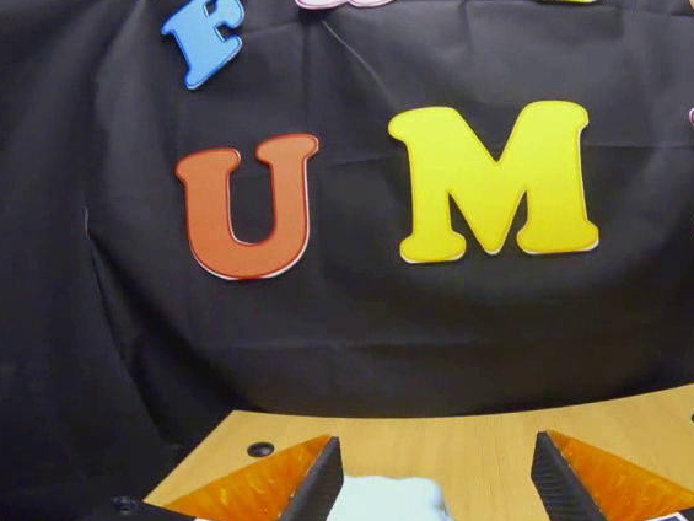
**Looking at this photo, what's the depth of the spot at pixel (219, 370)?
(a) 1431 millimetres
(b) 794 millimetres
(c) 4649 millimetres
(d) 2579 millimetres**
b

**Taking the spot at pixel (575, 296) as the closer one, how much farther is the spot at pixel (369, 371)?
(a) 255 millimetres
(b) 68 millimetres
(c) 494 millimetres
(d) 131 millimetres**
d

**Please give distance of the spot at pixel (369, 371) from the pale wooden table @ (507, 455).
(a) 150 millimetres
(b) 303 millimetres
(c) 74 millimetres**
b

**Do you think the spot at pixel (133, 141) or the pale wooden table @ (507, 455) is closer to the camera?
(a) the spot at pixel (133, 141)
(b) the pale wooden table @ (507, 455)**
b

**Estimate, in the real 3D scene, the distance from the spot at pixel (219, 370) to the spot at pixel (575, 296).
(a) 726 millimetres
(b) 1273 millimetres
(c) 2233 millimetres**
a

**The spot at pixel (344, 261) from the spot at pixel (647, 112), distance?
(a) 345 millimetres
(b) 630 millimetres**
b

